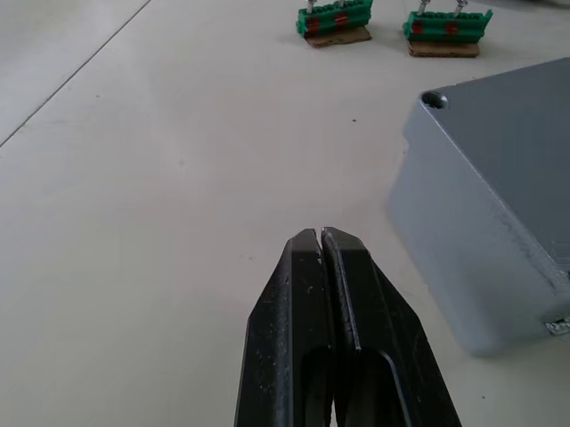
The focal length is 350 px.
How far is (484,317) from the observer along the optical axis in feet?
0.353

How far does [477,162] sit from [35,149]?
0.193 meters

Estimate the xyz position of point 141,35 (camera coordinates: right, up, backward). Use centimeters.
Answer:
(-9.2, 11.3, -22.1)

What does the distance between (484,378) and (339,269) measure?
0.282ft

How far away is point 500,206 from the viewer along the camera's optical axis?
3.49 inches

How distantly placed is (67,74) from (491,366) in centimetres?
25.3

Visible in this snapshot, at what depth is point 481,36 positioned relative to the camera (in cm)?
21.0

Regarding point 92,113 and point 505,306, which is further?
point 92,113

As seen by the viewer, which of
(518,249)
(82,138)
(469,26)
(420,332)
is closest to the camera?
(420,332)

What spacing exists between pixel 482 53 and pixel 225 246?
0.201 m

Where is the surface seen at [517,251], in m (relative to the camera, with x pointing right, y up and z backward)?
(0.058, -0.010, -0.087)

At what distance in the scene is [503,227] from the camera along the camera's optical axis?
0.089 meters

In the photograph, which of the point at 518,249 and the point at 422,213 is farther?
the point at 422,213

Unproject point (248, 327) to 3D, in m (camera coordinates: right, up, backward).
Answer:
(-0.007, -0.021, -0.064)

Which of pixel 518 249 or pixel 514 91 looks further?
pixel 514 91

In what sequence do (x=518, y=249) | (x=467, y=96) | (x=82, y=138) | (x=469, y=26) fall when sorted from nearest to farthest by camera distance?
(x=518, y=249)
(x=467, y=96)
(x=82, y=138)
(x=469, y=26)

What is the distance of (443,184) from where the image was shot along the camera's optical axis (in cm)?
10.7

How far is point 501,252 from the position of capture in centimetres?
9.2

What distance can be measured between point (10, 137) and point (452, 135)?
0.202m

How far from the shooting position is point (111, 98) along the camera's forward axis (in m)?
0.191

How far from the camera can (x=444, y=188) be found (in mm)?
108

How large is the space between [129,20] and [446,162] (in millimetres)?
230

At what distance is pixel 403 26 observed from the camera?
0.218m
